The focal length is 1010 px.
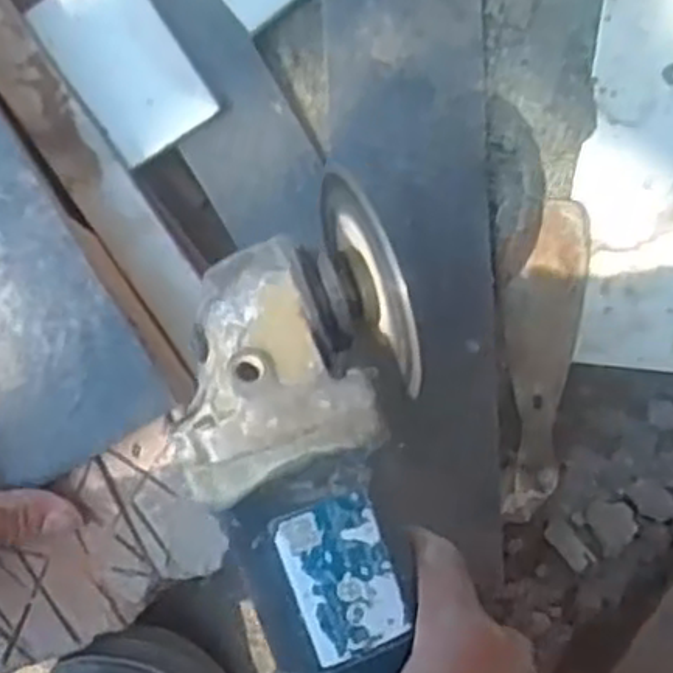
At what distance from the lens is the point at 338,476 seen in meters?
0.359

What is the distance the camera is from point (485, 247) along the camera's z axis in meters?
0.506

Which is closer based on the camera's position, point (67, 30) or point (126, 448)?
point (126, 448)

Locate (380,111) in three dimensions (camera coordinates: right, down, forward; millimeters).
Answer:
(22, -111, 505)

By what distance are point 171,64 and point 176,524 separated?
0.223 metres

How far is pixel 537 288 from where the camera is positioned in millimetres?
511

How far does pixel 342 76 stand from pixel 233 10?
0.062m

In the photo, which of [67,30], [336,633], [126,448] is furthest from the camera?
[67,30]

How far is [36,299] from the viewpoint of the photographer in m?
0.445

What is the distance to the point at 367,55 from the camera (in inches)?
19.91

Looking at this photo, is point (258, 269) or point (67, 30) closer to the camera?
point (258, 269)

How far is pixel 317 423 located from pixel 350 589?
6.2cm

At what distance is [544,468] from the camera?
0.534 meters

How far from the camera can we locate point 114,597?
1.518ft

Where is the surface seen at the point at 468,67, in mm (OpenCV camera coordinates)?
(66, -134, 505)

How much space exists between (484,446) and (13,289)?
230mm

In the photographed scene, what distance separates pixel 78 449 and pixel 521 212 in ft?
0.794

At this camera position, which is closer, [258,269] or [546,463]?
[258,269]

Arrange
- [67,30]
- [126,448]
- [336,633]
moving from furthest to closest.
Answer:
[67,30] → [126,448] → [336,633]

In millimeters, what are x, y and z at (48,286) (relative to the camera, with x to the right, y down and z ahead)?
(-122, -21, 445)

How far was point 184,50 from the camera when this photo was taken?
1.671ft

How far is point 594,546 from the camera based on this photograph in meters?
0.528

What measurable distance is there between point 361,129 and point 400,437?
0.154 metres
